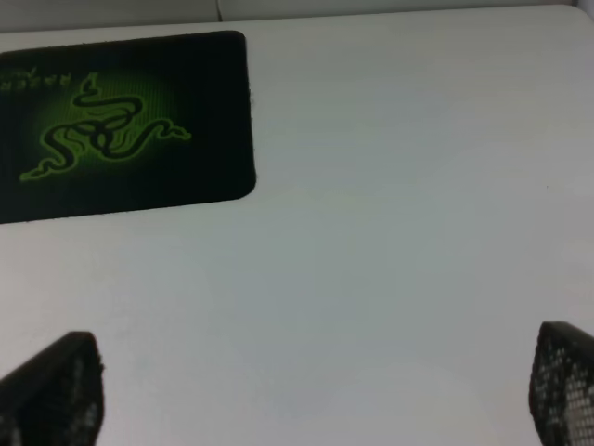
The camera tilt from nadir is 38 deg.
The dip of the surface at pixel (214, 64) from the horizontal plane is 1 deg.
